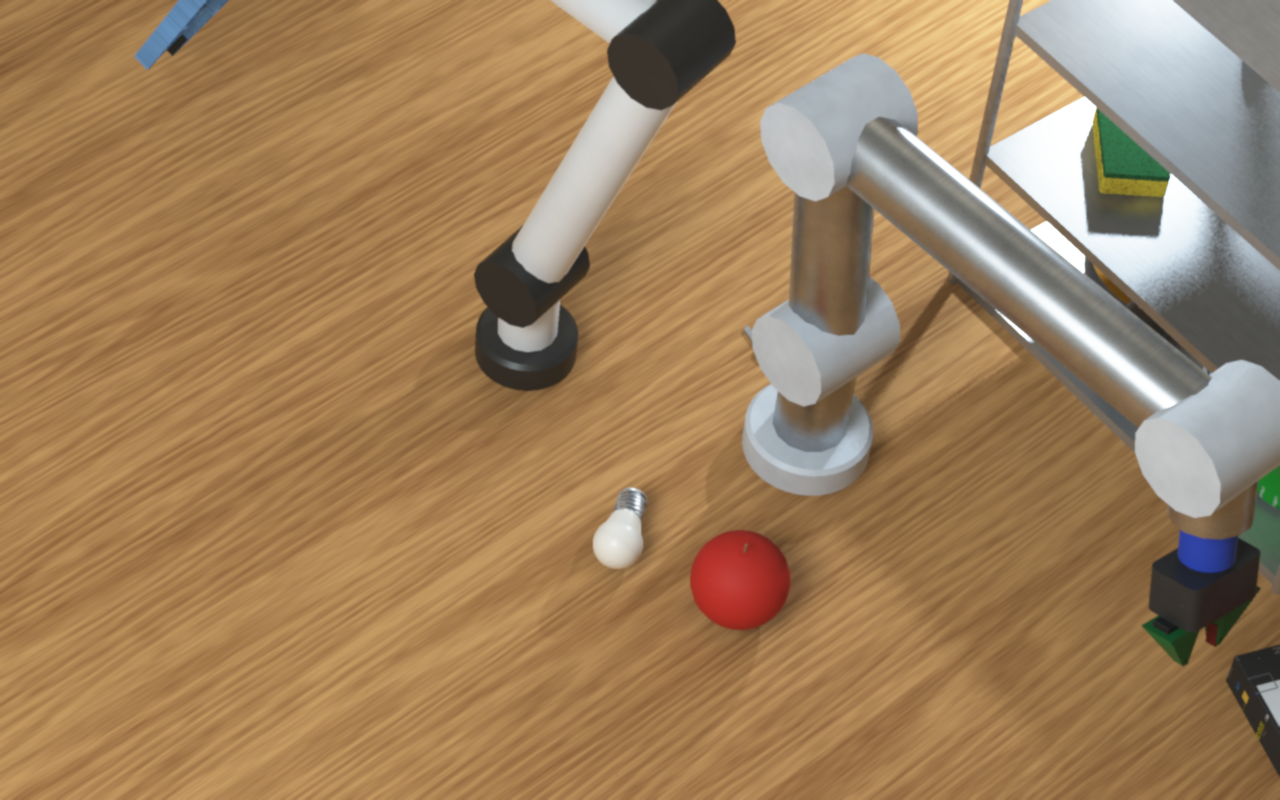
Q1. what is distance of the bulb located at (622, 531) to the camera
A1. around 282 centimeters

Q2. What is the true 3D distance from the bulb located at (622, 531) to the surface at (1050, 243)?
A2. around 56 centimeters

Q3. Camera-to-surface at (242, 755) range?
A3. around 269 centimeters

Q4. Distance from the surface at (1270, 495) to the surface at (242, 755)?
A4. around 92 centimeters

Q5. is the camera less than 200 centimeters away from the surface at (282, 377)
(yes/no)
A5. no

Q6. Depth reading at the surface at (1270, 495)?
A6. around 292 centimeters

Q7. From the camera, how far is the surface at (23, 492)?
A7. around 285 centimeters

